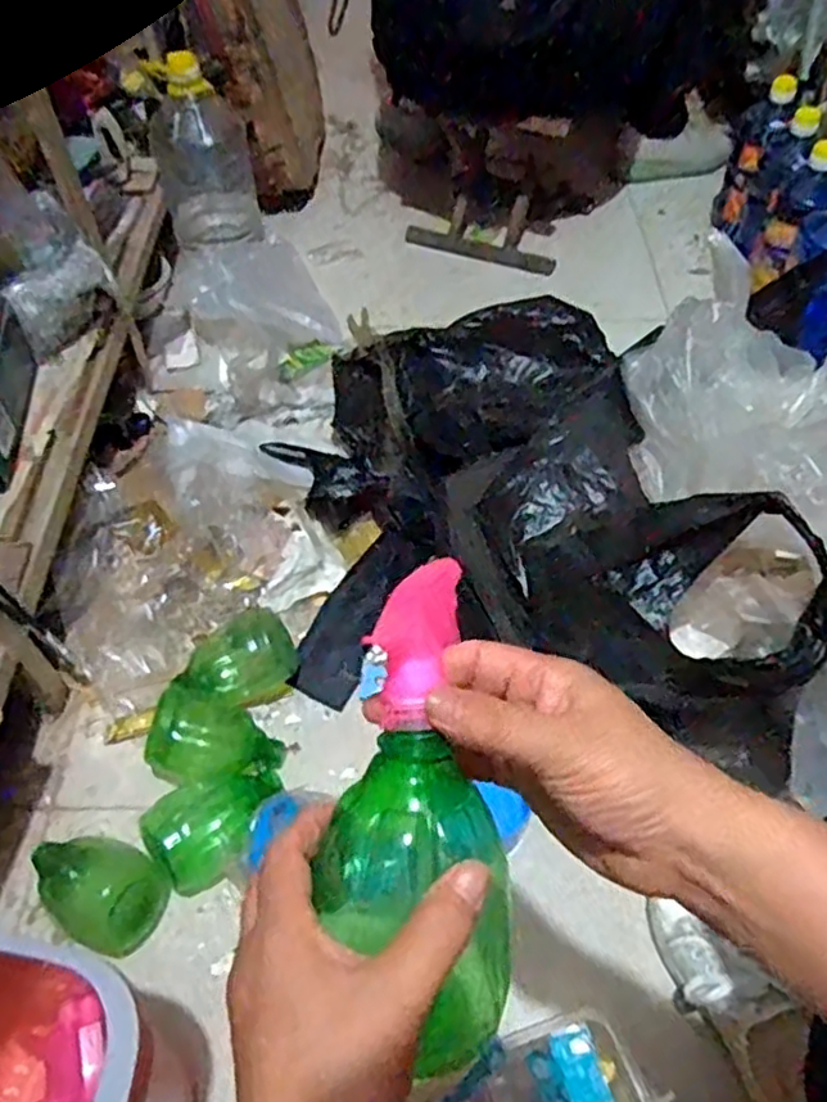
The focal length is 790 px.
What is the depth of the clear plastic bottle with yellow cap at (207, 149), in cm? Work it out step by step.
Edges: (175, 51), (224, 244)
Real size ~ 32.2 cm
Apparent size = sqrt((224 - 175)**2 + (244 - 51)**2) = 199 px
Distance = focal length * real size / apparent size = 790 * 32.2 / 199 = 127.8 cm
